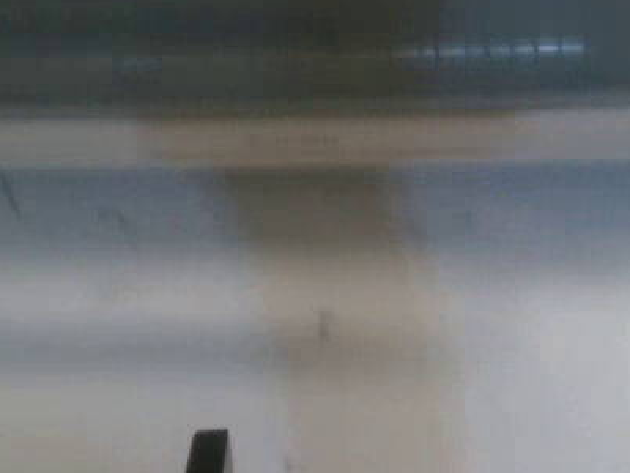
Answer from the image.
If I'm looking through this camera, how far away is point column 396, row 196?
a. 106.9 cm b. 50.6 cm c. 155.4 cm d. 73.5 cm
b.
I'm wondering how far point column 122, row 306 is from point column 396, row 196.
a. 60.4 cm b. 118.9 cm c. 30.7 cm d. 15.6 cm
d.
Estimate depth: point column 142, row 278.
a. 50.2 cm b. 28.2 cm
a.
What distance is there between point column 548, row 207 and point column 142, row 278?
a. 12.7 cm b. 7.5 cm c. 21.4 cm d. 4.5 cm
c.
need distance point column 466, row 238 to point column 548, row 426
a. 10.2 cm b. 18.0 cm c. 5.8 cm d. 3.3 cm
a.
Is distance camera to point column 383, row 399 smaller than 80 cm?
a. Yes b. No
a.
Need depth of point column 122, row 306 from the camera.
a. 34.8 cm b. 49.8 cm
b.
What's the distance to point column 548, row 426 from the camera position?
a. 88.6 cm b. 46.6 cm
b.
